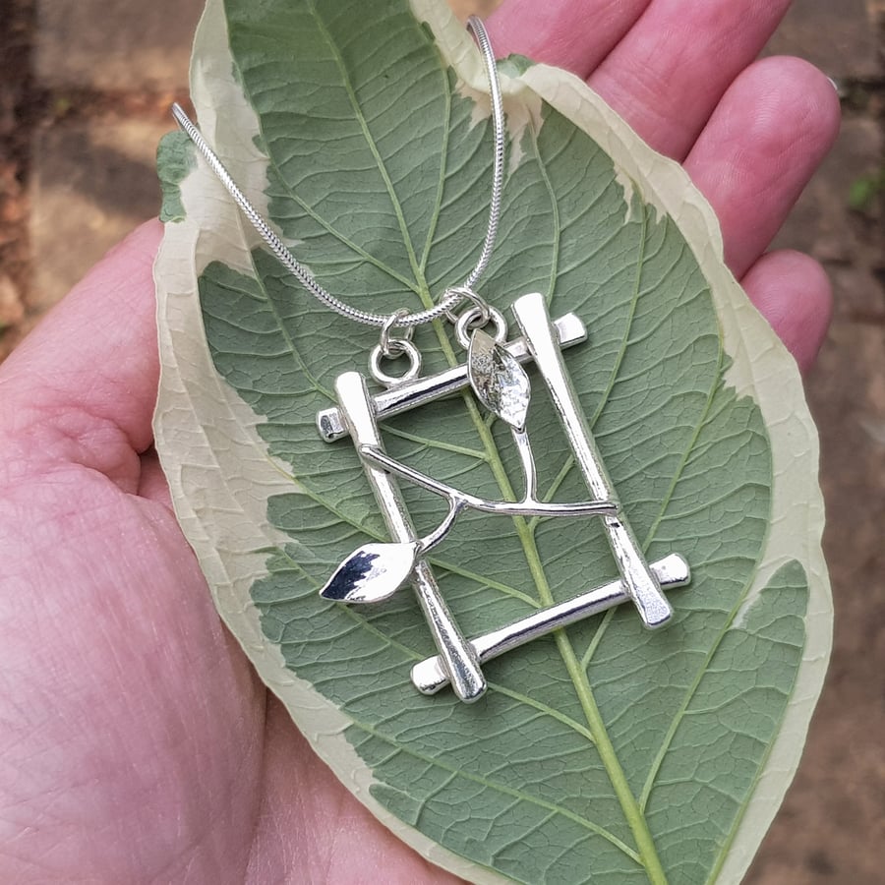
<question>The silver leaf charm at x=498, y=380 is how far from the camera?
[1] 33.9 centimeters [2] 16.0 centimeters</question>
<answer>2</answer>
<question>Set the gripper width for the silver leaf charm at x=498, y=380: how wide is it?</question>
<answer>0.5 centimeters.</answer>
<question>How far does the silver pendant at x=411, y=547 lie from the point of view of this shot?
[1] 30.3 centimeters [2] 15.5 centimeters [3] 21.6 centimeters [4] 42.5 centimeters</question>
<answer>2</answer>
<question>check: width of the silver pendant at x=411, y=547 < 9 centimeters?
[1] No [2] Yes</question>
<answer>2</answer>
<question>What would a ruler say the silver bar at x=590, y=457 is, lengthwise?
[1] 0.9 centimeters [2] 3.6 centimeters [3] 1.8 centimeters</question>
<answer>2</answer>
